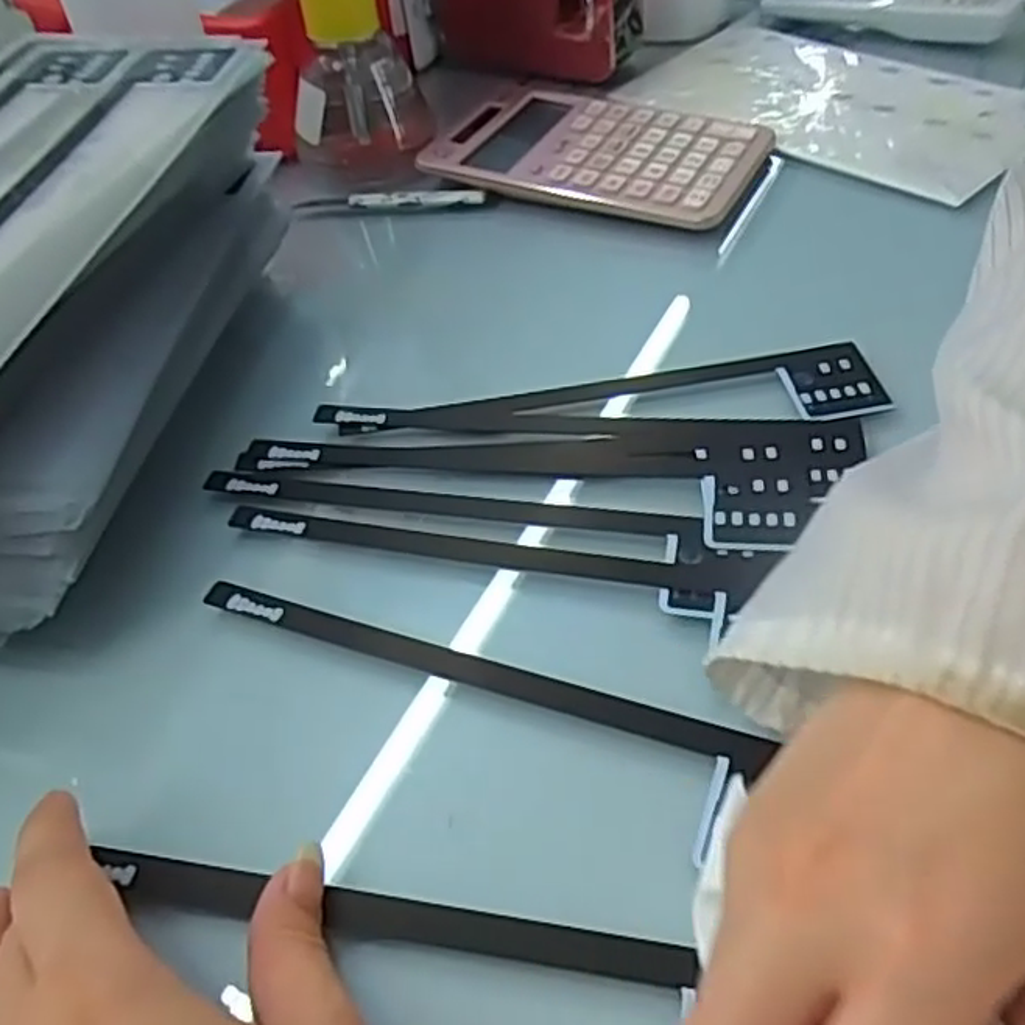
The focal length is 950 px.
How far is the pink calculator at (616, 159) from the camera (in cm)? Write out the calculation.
Endpoints: (453, 128), (750, 182)
True span: about 16.9 cm
Apparent span = sqrt((750 - 453)^2 + (182 - 128)^2) = 302 px
Distance from the camera = focal length * true span / apparent span = 950 * 16.9 / 302 = 53.2 cm
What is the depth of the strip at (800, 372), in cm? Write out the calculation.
Endpoints: (317, 423), (868, 365)
True span: about 23.4 cm
Apparent span = sqrt((868 - 317)^2 + (423 - 365)^2) = 554 px
Distance from the camera = focal length * true span / apparent span = 950 * 23.4 / 554 = 40.1 cm
